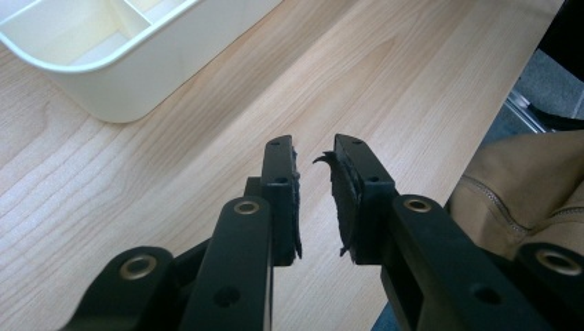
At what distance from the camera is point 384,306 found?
215 mm

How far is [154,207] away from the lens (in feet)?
0.618

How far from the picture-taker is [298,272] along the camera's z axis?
0.200 meters

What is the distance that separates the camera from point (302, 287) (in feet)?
0.650

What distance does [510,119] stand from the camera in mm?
1109

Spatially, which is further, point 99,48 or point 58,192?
point 99,48

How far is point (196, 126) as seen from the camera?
0.683 feet

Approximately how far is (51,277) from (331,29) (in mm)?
265

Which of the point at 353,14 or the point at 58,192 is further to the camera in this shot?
the point at 353,14

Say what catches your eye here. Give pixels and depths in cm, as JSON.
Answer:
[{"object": "tan sleeve", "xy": [524, 186], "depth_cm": 27.4}]

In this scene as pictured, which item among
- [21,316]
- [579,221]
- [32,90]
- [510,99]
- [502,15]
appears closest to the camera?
[21,316]

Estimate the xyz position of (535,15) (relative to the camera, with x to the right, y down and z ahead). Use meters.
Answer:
(0.277, -0.169, 0.336)

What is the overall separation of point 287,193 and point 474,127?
0.842ft

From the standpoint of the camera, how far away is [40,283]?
0.164 m

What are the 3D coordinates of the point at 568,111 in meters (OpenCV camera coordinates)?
(1.157, -0.224, 1.233)

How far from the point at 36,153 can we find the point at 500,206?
0.357 m

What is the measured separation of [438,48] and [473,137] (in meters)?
0.091

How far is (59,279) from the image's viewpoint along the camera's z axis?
16.7cm
